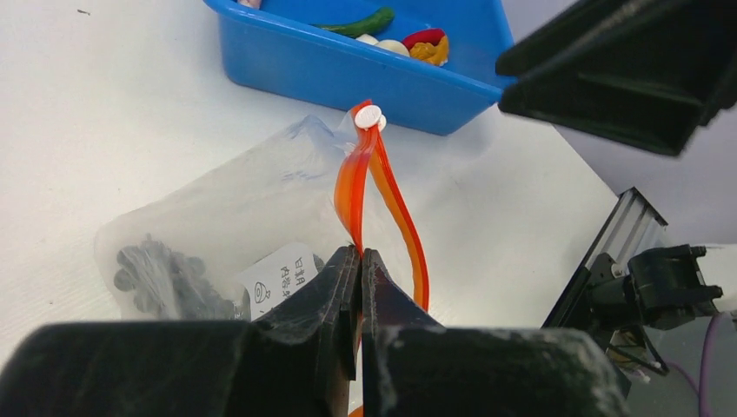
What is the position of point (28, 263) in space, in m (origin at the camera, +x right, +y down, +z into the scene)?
(-0.277, 0.041, 0.299)

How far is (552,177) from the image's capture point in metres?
0.632

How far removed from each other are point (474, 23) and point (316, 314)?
619 mm

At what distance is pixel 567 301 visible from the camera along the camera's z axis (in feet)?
1.702

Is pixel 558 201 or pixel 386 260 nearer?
pixel 386 260

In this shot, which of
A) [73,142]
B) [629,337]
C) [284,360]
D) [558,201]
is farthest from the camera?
[558,201]

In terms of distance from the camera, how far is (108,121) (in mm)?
374

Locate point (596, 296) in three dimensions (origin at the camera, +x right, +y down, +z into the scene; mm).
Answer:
(309, 116, 518)

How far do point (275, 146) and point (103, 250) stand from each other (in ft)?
0.655

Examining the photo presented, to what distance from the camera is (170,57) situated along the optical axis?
435 mm

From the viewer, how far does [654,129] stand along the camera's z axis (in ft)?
0.547

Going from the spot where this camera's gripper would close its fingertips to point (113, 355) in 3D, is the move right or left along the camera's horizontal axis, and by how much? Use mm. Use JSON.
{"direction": "left", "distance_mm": 18}

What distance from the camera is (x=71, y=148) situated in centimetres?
34.9

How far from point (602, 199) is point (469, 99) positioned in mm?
367

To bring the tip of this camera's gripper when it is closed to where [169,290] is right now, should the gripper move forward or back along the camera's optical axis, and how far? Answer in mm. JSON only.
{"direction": "forward", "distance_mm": 182}

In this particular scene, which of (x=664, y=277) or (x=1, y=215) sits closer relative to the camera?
(x=1, y=215)

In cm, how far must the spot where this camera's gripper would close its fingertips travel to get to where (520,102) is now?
10.7

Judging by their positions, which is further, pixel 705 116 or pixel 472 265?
pixel 472 265

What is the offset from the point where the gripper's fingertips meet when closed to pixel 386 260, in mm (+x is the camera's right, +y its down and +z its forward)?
(19, 38, 283)

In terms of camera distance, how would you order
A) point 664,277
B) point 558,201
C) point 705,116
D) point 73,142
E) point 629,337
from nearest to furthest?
point 705,116
point 73,142
point 664,277
point 629,337
point 558,201

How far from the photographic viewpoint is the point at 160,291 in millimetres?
328

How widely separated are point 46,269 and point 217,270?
0.130 meters

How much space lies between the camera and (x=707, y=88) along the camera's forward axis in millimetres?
150

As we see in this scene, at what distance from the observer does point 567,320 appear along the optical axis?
0.498m

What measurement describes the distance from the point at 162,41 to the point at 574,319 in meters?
0.627

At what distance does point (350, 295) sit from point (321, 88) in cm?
39.7

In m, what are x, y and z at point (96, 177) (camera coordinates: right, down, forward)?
(-0.258, -0.033, 0.347)
